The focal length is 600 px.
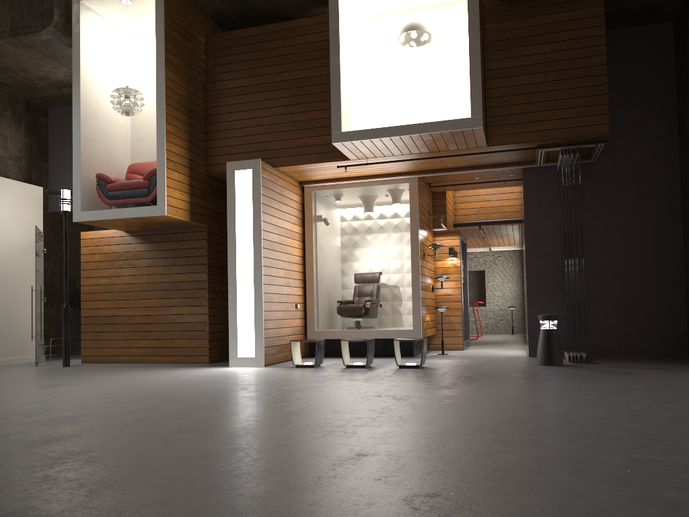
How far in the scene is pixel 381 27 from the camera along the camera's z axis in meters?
9.71

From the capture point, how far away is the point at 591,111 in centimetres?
802

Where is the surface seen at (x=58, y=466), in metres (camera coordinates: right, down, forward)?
(-1.50, 0.93, 3.13)

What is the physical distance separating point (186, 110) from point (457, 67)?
4.27 m

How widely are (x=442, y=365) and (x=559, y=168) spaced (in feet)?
11.1

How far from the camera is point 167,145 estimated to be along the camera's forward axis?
28.3 feet

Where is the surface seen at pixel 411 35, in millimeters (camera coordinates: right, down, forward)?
(981, -3706, 8735)

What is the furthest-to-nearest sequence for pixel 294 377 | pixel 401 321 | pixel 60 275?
pixel 60 275 → pixel 401 321 → pixel 294 377

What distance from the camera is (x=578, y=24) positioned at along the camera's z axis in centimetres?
810

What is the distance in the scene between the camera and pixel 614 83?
925 centimetres

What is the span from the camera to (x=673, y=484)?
8.44 ft

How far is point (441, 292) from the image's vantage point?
37.7 ft

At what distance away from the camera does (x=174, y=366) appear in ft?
30.1

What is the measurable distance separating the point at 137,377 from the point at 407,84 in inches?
238

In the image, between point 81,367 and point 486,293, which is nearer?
point 81,367

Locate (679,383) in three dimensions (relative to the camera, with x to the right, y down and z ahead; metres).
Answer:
(3.31, 0.94, 5.89)

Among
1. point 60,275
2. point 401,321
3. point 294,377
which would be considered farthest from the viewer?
point 60,275

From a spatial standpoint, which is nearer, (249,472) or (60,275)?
(249,472)

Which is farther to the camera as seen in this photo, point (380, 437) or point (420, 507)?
point (380, 437)

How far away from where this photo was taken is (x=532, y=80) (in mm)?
8250

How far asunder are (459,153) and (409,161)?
78 cm

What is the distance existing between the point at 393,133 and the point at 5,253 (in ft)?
22.9

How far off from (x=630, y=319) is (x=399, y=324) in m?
4.17
